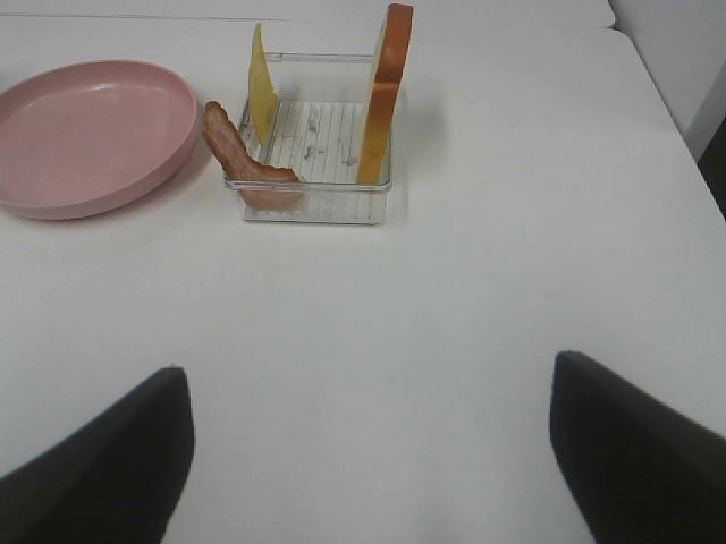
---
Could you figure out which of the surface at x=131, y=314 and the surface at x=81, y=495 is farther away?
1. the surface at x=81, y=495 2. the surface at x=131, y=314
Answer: 2. the surface at x=131, y=314
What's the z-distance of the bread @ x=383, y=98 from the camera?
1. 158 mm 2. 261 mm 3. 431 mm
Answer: 3. 431 mm
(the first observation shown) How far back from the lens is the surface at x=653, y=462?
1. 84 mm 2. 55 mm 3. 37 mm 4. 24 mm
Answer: 1. 84 mm
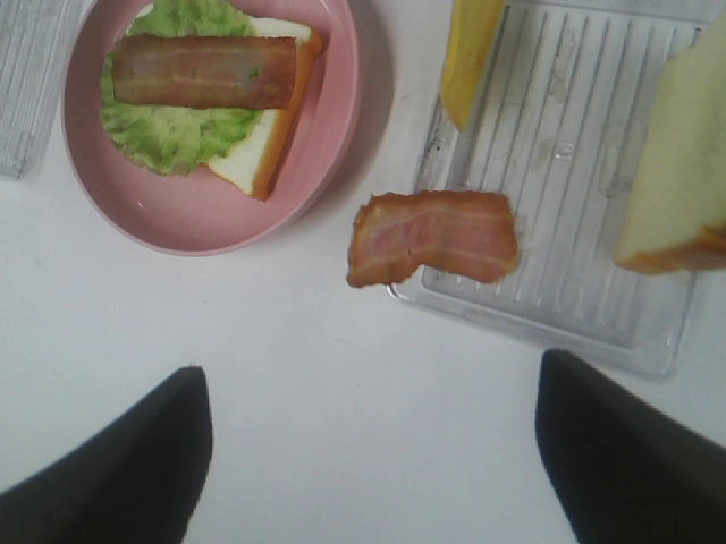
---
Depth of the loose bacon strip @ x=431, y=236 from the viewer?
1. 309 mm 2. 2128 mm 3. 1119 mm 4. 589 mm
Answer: 1. 309 mm
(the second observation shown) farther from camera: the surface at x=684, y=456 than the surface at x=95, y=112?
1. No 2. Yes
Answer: 1. No
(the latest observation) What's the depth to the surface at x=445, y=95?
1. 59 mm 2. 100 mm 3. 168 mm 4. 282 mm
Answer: 4. 282 mm
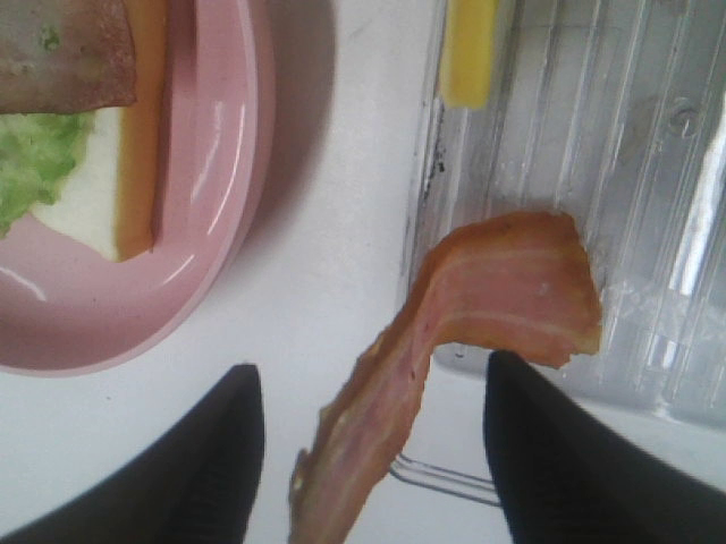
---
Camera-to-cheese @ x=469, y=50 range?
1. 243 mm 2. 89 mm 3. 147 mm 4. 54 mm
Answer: 2. 89 mm
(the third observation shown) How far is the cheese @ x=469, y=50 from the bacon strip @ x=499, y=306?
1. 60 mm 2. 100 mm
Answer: 2. 100 mm
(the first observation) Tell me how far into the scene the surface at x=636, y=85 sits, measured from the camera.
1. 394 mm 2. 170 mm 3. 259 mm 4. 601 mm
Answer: 4. 601 mm
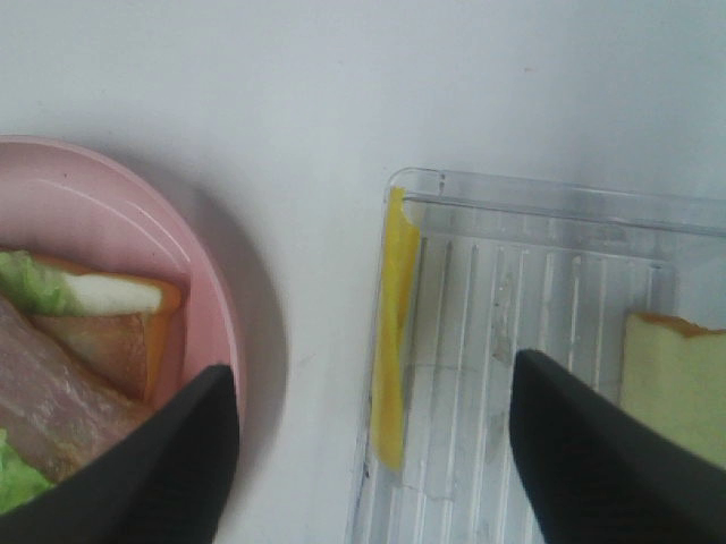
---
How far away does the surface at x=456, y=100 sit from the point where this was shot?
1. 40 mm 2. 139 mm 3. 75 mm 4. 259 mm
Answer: 4. 259 mm
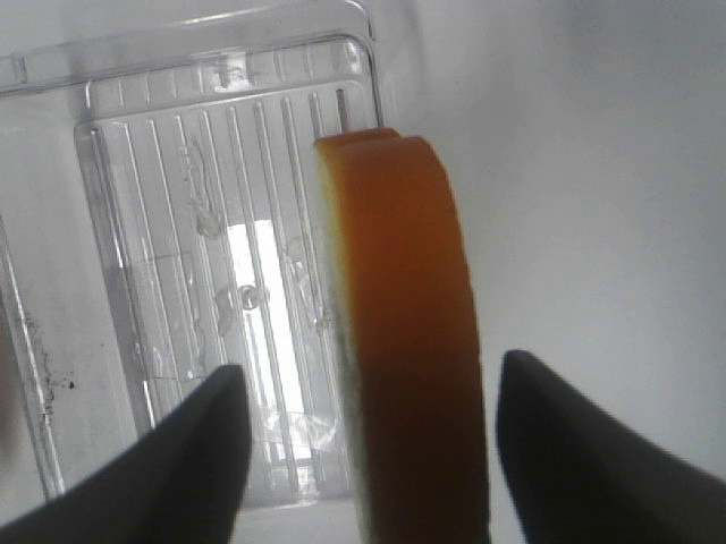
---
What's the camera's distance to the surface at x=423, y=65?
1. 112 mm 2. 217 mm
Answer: 2. 217 mm
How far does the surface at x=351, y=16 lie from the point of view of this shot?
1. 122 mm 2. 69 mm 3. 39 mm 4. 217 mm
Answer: 4. 217 mm
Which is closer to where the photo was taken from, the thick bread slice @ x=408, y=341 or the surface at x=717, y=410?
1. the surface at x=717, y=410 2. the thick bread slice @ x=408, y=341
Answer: 2. the thick bread slice @ x=408, y=341
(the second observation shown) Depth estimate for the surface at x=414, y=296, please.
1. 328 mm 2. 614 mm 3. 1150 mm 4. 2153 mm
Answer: 1. 328 mm
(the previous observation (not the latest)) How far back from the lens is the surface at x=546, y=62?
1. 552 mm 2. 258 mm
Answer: 2. 258 mm
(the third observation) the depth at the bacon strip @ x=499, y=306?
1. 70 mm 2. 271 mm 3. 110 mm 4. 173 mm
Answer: 4. 173 mm
